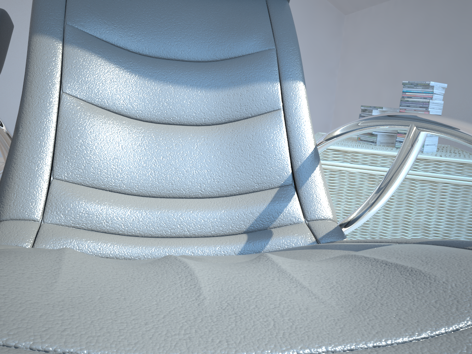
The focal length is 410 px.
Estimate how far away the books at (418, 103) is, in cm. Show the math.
Endpoints: (434, 81), (423, 152)
Physical size ≈ 31.2 cm
Apparent size = √((434 − 423)² + (152 − 81)²) = 72 px
Distance from the camera = focal length × physical size / apparent size = 410 × 31.2 / 72 = 177.7 cm
